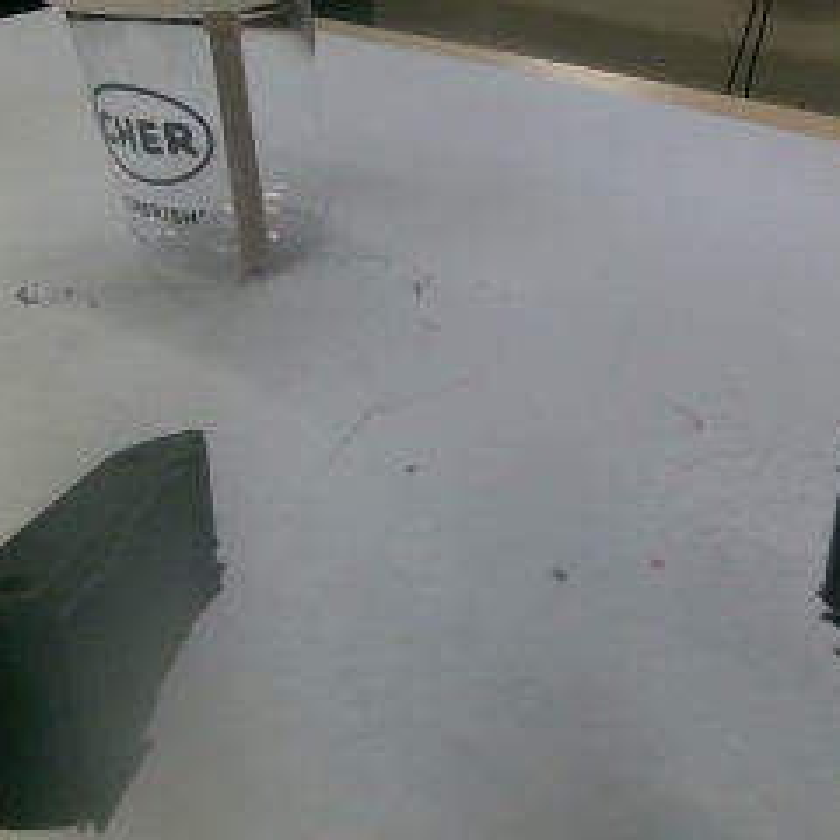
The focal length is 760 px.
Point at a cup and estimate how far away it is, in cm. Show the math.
Location: (201, 64)
Endpoints: (107, 140), (316, 124)
Size in pixels = √((316 − 107)² + (140 − 124)²) = 210 px
Actual size ≈ 6.3 cm
Depth = focal length × actual size ÷ size in pixels = 760 × 6.3 ÷ 210 = 22.8 cm
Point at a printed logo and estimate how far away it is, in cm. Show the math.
Location: (159, 134)
Endpoints: (100, 120), (210, 156)
Size in pixels = √((210 − 100)² + (156 − 120)²) = 116 px
Actual size ≈ 3.5 cm
Depth = focal length × actual size ÷ size in pixels = 760 × 3.5 ÷ 116 = 22.9 cm
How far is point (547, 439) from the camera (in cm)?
19.9
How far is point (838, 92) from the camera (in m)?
1.326
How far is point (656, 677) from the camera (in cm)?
14.5
